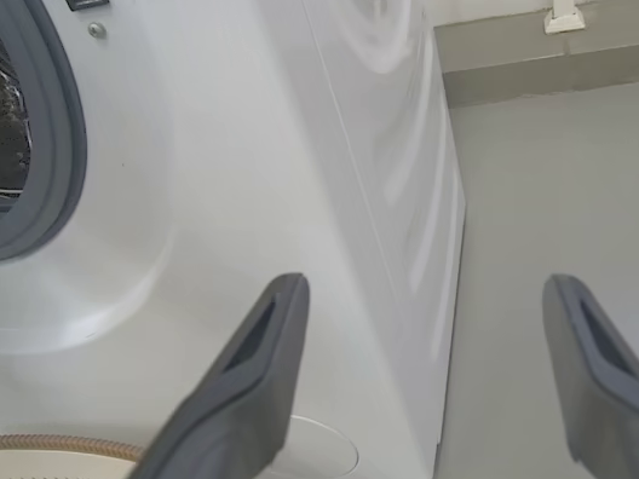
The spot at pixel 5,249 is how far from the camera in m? Roughly 0.455 m
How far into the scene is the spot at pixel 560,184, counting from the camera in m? Roughly 0.789 m
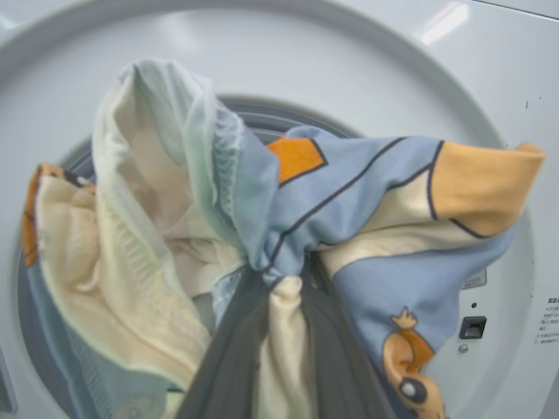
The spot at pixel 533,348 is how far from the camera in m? Roughly 0.234 m
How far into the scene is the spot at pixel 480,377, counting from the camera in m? Roughly 0.253 m
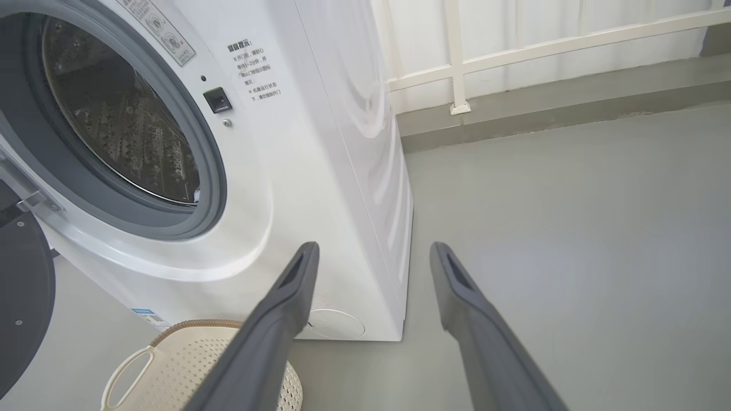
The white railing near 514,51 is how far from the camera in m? Roughly 0.879 m
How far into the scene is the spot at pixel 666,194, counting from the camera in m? Roughly 0.573 m
